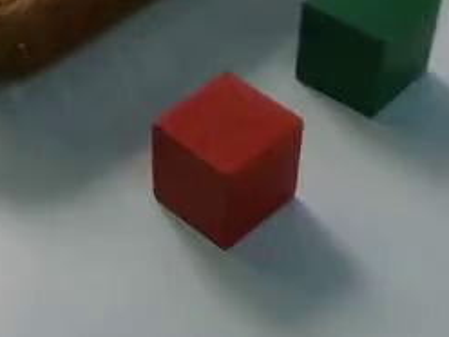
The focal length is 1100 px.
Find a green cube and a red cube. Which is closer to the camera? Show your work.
Green cube: pixel (372, 20), depth: about 53.0 cm
Red cube: pixel (227, 145), depth: about 48.1 cm
Comparison: 48.1 < 53.0
Closer: red cube
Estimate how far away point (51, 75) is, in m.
0.591
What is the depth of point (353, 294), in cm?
48.9
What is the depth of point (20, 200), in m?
0.533
